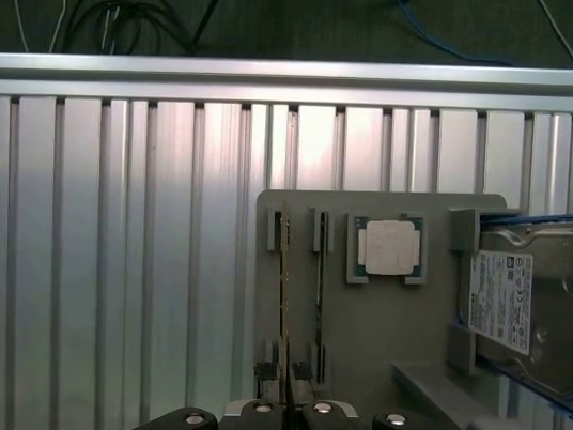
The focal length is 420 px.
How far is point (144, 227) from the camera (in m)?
0.362
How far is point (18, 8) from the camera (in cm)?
123.6
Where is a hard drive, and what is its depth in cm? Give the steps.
Location: (535, 266)
Endpoints: (532, 224), (532, 388)
Apparent span = 388 - 224 = 164 px
Physical span ≈ 10.1 cm
Distance from the camera = focal length * physical span / apparent span = 420 * 10.1 / 164 = 25.9 cm
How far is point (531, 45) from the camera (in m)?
1.184
